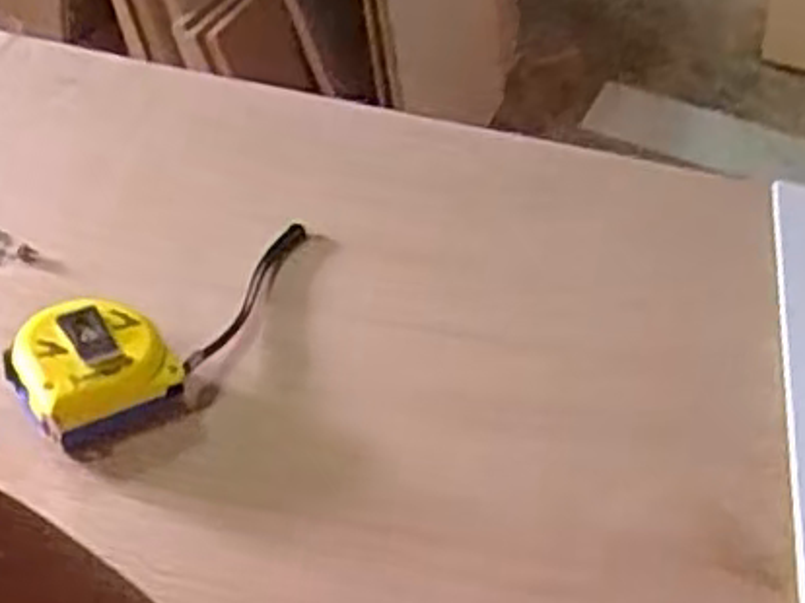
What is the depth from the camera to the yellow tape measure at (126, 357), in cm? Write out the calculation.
Edge pixels: (10, 342), (306, 241)
Real size across the line of sight ~ 14.9 cm
Size in pixels = sqrt((306 - 10)**2 + (342 - 241)**2) = 313 px
Focal length ~ 1130 px
Distance = focal length * real size / size in pixels = 1130 * 14.9 / 313 = 53.8 cm
